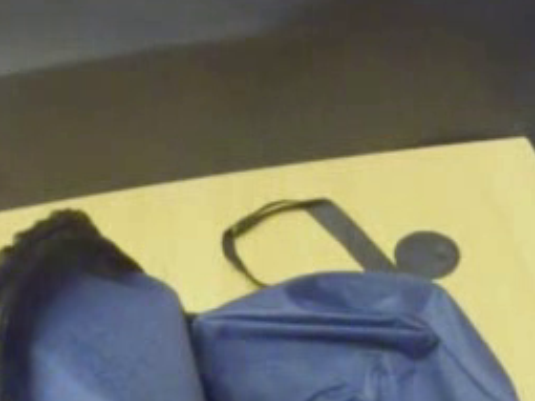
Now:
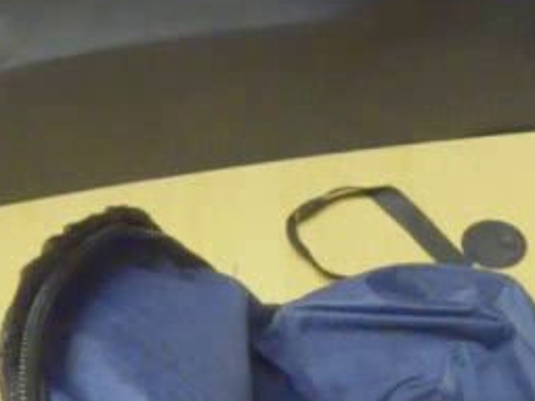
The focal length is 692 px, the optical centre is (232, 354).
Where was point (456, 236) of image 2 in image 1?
[389, 246]
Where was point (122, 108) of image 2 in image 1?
[61, 124]
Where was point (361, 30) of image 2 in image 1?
[293, 44]
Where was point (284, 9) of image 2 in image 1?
[215, 25]
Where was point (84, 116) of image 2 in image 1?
[25, 133]
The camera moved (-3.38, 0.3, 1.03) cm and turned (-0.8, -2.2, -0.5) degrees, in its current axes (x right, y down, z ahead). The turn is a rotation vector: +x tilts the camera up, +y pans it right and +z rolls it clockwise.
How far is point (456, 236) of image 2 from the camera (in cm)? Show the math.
In image 1: (389, 246)
Lens distortion: too large to triangulate
Estimated depth ≈ 56.2 cm
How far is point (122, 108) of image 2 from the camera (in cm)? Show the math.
In image 1: (61, 124)
Lens distortion: too large to triangulate
Estimated depth ≈ 58.9 cm
